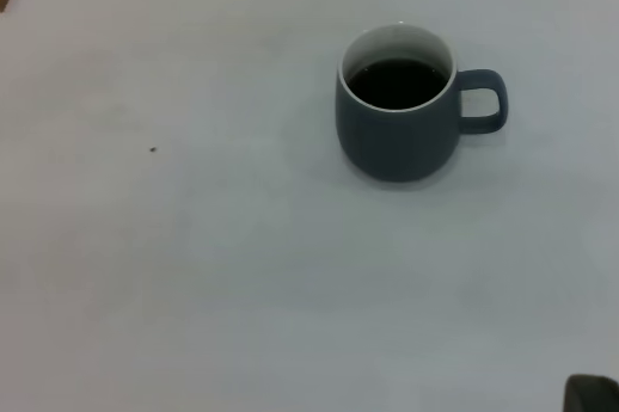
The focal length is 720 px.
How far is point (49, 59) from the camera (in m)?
0.63
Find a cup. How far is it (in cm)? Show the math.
Location: (396, 65)
Endpoints: (368, 31), (449, 156)
Apparent size = √((449 - 368)² + (156 - 31)²) = 149 px
Actual size ≈ 11.1 cm
Distance = focal length × actual size / apparent size = 720 × 11.1 / 149 = 53.6 cm
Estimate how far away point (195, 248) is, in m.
0.54
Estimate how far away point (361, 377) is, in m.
0.49
